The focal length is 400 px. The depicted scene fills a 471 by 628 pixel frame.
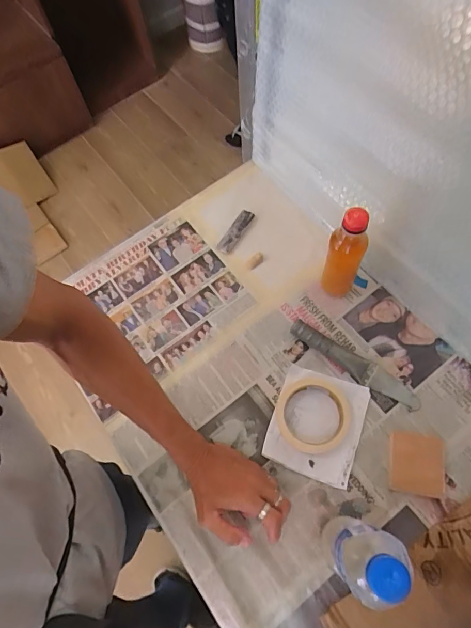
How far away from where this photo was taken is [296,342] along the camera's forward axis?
1.982 feet

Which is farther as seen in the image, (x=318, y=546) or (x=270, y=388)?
(x=270, y=388)

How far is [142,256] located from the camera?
68.5 centimetres

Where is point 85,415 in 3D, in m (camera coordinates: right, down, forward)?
(-0.216, 0.146, 0.576)

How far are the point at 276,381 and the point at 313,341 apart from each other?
81mm

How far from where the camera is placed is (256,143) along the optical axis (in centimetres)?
69.4

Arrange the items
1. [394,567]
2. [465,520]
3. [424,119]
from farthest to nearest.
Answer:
1. [465,520]
2. [424,119]
3. [394,567]

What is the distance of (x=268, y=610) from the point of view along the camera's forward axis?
47.0 centimetres

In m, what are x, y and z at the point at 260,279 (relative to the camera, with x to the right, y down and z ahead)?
(0.041, -0.056, 0.658)

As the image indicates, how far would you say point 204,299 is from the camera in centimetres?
64.6

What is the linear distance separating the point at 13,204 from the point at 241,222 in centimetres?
44.2

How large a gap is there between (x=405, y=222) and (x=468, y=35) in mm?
207

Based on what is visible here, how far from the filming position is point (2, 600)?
262 mm

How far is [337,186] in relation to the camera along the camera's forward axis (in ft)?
1.927

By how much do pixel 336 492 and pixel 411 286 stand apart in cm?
30.8

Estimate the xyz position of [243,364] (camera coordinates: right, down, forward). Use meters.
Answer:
(0.012, 0.075, 0.599)

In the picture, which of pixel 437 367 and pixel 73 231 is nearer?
pixel 437 367

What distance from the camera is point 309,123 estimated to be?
0.584m

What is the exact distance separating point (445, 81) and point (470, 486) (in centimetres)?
48.1

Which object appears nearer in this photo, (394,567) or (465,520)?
(394,567)

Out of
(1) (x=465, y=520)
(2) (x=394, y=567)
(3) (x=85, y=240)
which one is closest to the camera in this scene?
(2) (x=394, y=567)

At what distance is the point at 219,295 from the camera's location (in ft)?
2.131

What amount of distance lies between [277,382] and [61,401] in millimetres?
312
